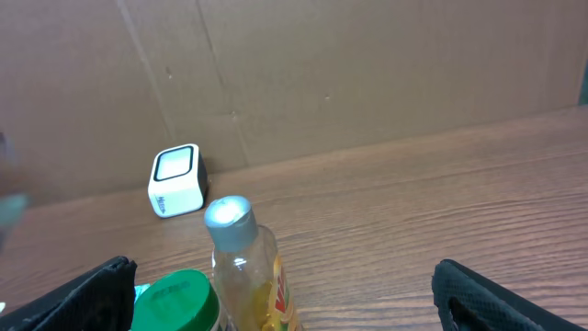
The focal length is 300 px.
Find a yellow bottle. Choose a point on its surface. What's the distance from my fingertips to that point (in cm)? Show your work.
Where the fingertips would meet: pixel (290, 273), depth ≈ 9.5 cm
Yellow bottle: pixel (248, 269), depth ≈ 19.3 cm
Ahead = object depth − fingertip depth = 19.3 − 9.5 = 9.8 cm
Right of the fingertips ≈ -2.7 cm
Down from the fingertips ≈ 3.4 cm
Total distance = √(ahead² + right² + down²) = √(9.8² + (-2.7)² + 3.4²) = 10.7 cm
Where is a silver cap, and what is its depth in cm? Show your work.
Pixel: (230, 219)
Edges: (222, 197), (239, 250)
Size in pixels = √((239 − 222)² + (250 − 197)²) = 56 px
Physical size ≈ 3.5 cm
Distance = focal length × physical size / size in pixels = 300 × 3.5 / 56 = 18.8 cm
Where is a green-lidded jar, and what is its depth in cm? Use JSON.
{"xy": [176, 306], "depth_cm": 23.3}
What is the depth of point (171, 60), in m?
0.575
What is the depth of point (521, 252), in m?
0.304
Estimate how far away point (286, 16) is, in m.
0.526
